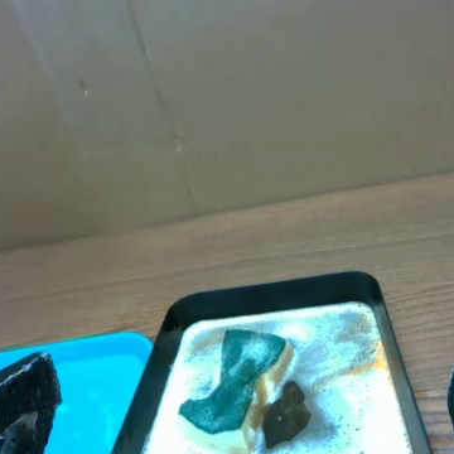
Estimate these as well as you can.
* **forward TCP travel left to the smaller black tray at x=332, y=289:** 23.8 cm
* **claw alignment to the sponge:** left 1.9 cm, down 15.1 cm
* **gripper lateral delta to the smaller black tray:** right 7.1 cm
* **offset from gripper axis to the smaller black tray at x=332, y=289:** right 7.1 cm, down 13.3 cm
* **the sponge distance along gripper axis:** 11.7 cm
